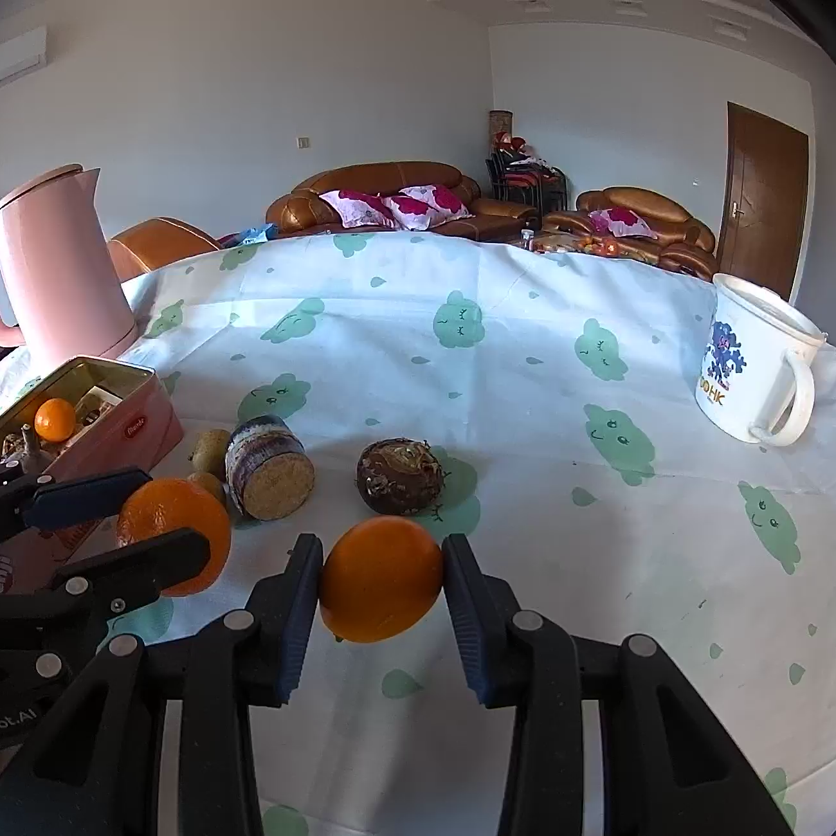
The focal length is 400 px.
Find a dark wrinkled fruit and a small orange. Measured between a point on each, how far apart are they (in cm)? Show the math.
Dark wrinkled fruit: pixel (400, 477), depth ≈ 17.1 cm
Small orange: pixel (54, 419), depth ≈ 22.9 cm
Gap in the image plane ≈ 26.3 cm
Depth gap = 22.9 − 17.1 = 5.8 cm
Straight-line distance = √(gap in the image plane² + depth gap²) = √(26.3² + 5.8²) = 26.9 cm
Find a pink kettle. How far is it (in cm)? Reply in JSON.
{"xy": [69, 303], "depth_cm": 29.2}
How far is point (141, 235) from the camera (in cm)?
111.3
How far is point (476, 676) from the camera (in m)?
0.070
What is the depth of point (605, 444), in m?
0.200
